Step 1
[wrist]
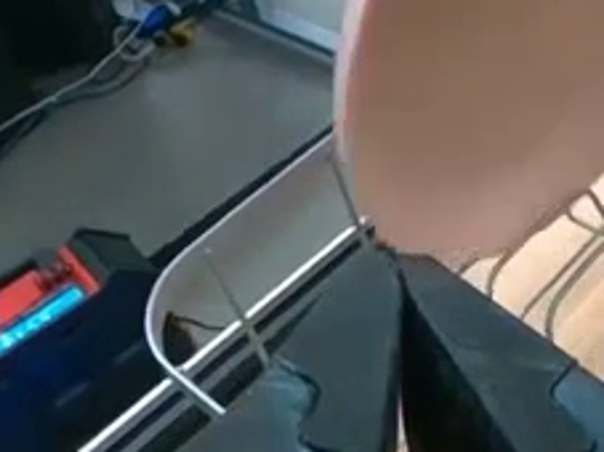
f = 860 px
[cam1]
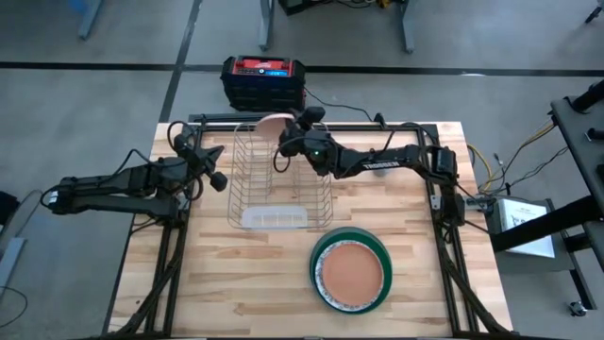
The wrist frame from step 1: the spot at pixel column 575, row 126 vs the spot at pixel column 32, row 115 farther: The spot at pixel column 32, row 115
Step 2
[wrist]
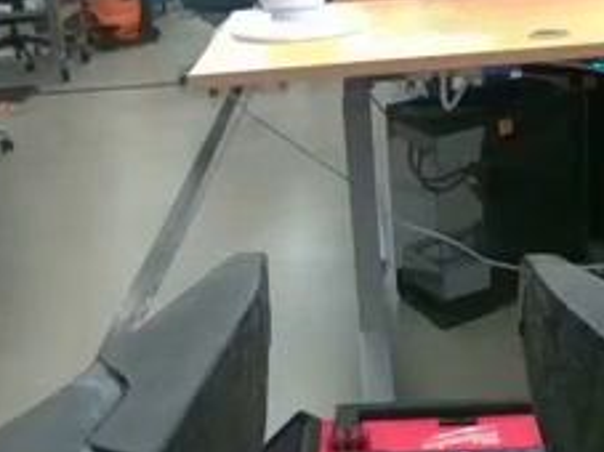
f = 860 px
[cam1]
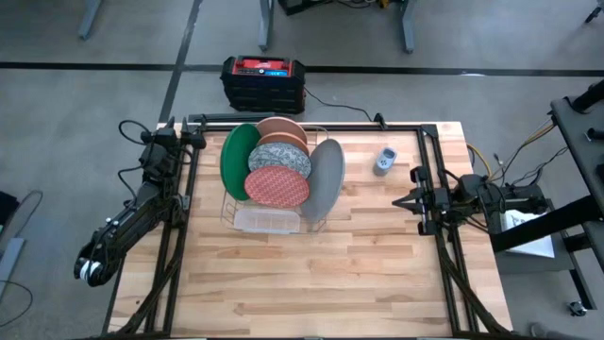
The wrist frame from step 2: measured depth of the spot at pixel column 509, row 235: 7 feet
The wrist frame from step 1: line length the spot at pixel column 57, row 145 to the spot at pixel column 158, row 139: 1 foot
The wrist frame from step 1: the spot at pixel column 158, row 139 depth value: 7 feet
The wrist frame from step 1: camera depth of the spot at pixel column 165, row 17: 8 feet
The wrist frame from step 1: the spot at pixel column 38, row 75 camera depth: 8 feet
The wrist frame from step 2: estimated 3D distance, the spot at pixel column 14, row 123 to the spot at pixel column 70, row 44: 4 feet
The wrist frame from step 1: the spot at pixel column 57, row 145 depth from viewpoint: 7 feet
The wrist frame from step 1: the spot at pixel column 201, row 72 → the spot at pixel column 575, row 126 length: 7 feet
